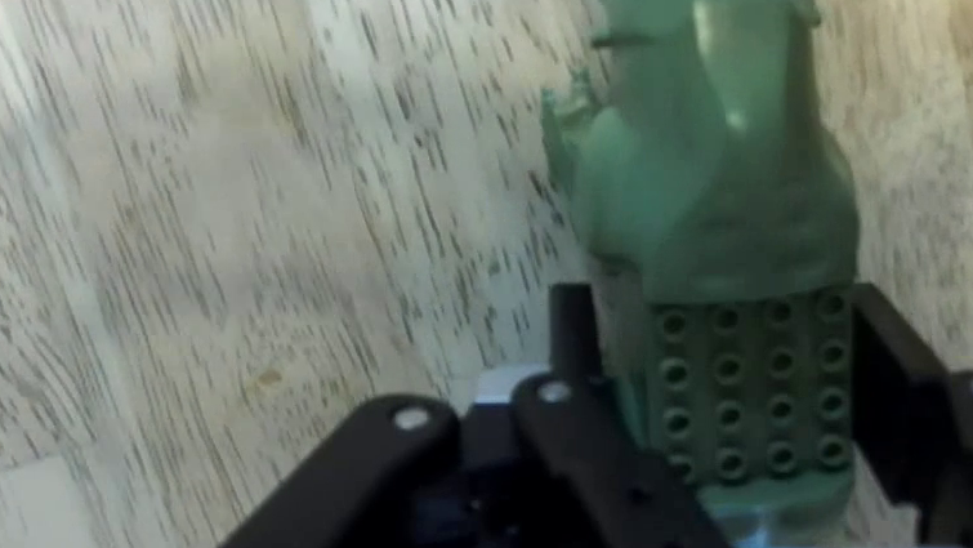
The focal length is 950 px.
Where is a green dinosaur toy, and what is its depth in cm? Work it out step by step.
Pixel: (697, 165)
Edges: (571, 217), (845, 162)
Apparent span = sqrt((845 - 571)^2 + (217 - 162)^2) = 279 px
Physical span: about 4.1 cm
Depth = focal length * physical span / apparent span = 950 * 4.1 / 279 = 14.0 cm
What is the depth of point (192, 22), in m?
0.176
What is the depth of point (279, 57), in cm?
17.9
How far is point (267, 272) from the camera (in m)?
0.185
